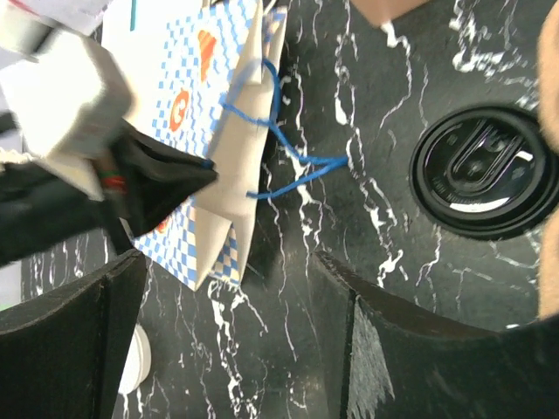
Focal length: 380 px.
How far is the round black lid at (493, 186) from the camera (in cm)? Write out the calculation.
Physical size ≈ 8.5 cm
Edges: (448, 116), (522, 231)
Apparent size = √((522 - 448)² + (231 - 116)²) = 137 px
Depth = focal length · physical size / apparent size = 380 · 8.5 / 137 = 23.6 cm
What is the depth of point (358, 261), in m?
0.313
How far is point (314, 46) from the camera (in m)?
0.364
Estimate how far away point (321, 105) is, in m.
0.352
